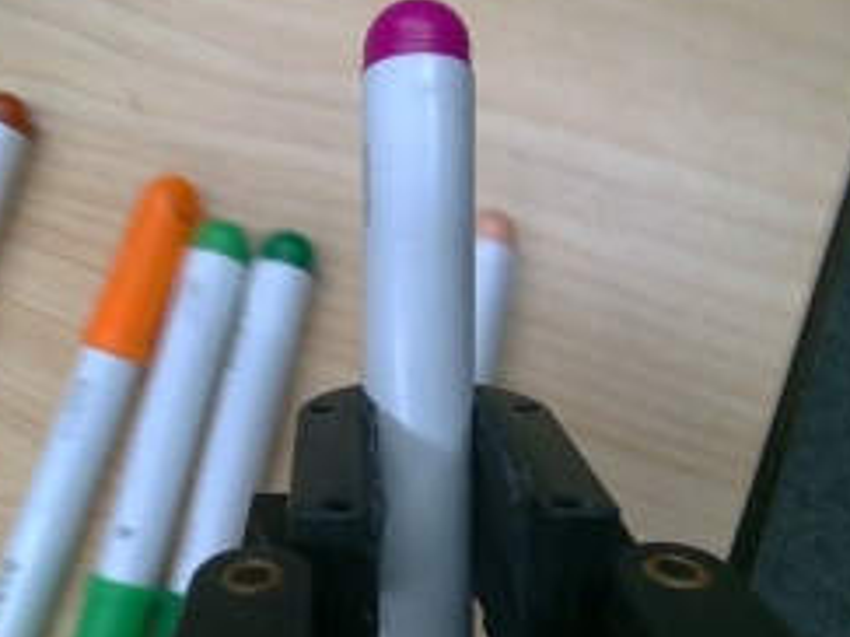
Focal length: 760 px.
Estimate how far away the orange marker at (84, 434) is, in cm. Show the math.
Actual size ≈ 1.4 cm
Opposite edges: (55, 423), (110, 444)
Size in the image = √((110 − 55)² + (444 − 423)²) = 59 px
Distance = focal length × actual size ÷ size in the image = 760 × 1.4 ÷ 59 = 18.0 cm
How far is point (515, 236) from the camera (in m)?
0.19
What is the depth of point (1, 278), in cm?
20.0
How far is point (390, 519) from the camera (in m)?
0.10
